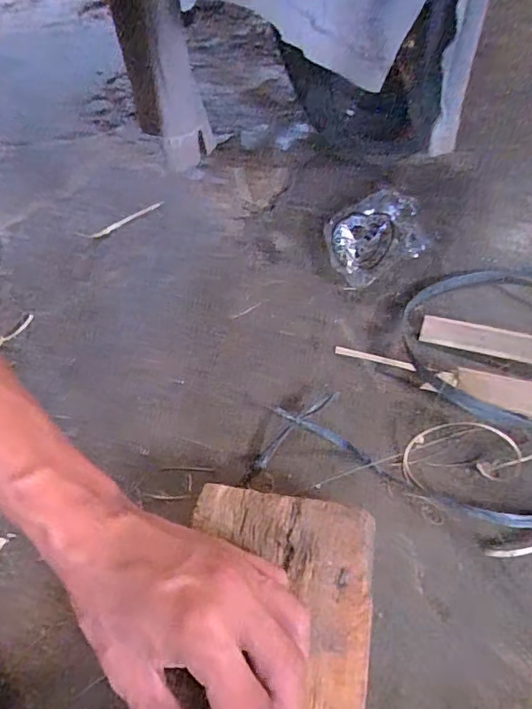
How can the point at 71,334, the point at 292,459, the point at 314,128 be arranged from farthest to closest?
the point at 314,128, the point at 71,334, the point at 292,459

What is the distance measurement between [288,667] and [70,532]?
117mm

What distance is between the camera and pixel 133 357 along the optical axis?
18.03 inches

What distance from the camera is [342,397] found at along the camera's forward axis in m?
0.417

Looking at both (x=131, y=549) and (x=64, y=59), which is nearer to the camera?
(x=131, y=549)

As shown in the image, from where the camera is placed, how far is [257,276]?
0.505 m

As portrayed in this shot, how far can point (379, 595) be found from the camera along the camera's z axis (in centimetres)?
32.6

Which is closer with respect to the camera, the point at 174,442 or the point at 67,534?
the point at 67,534

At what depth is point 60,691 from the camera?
1.025 ft

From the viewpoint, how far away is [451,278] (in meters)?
0.477

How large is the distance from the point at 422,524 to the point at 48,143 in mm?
619

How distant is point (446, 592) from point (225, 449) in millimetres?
177

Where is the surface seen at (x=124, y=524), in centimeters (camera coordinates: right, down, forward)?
(-7.0, 8.4, 26.0)

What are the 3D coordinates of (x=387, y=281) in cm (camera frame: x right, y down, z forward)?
(10.9, -6.5, 47.5)

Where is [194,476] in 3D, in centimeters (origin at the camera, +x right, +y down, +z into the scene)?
(-5.2, 9.0, 38.7)

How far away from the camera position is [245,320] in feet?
1.562

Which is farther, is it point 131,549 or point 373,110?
point 373,110

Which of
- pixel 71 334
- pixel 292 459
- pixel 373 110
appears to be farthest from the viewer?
pixel 373 110

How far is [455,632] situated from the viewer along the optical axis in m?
0.317

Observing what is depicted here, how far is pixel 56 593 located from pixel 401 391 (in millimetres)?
283

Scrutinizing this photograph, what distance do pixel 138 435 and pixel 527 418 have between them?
11.21 inches

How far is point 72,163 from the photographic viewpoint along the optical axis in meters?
0.640

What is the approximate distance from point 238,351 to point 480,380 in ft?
0.644
